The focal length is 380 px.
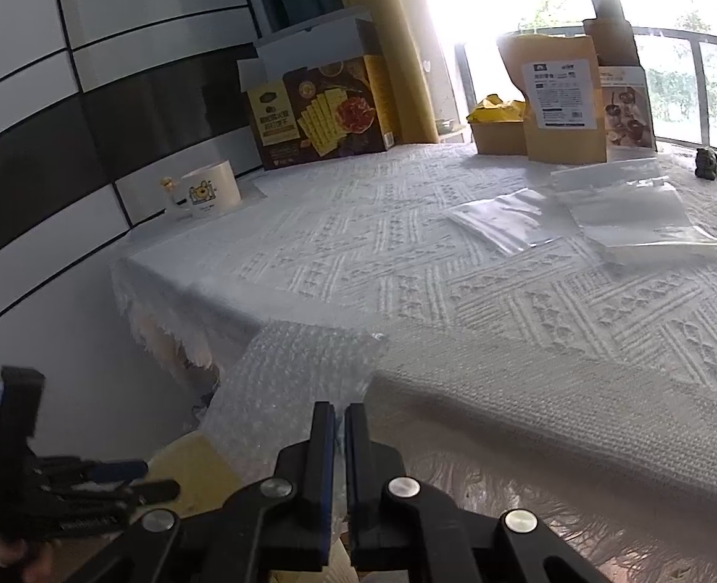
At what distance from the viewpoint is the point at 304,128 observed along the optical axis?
79.9cm

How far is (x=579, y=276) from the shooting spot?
21.0 centimetres

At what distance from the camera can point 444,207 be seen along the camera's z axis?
380 millimetres

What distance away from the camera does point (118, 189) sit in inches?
29.02

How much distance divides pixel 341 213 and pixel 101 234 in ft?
2.11

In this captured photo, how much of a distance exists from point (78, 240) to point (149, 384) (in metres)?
0.42

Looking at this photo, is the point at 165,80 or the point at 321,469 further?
the point at 165,80

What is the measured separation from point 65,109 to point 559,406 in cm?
98.2

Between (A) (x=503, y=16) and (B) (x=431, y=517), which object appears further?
(A) (x=503, y=16)

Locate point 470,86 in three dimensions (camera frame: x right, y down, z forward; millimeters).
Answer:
(752, -1359, 2164)

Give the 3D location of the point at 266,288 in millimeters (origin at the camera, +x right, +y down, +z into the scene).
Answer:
(-76, -3, 307)

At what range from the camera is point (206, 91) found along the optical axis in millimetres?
846

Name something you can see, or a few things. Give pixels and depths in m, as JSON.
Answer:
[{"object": "table", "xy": [546, 307], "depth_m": 0.193}, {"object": "dark biscuit box", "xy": [325, 116], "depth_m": 0.765}]

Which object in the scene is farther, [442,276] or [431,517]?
[442,276]

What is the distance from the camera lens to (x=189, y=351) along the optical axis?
434 mm

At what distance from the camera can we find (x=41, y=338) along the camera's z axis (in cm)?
64.3

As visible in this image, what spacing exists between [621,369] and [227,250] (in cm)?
40.7

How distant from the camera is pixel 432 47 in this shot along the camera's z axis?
2.02 meters
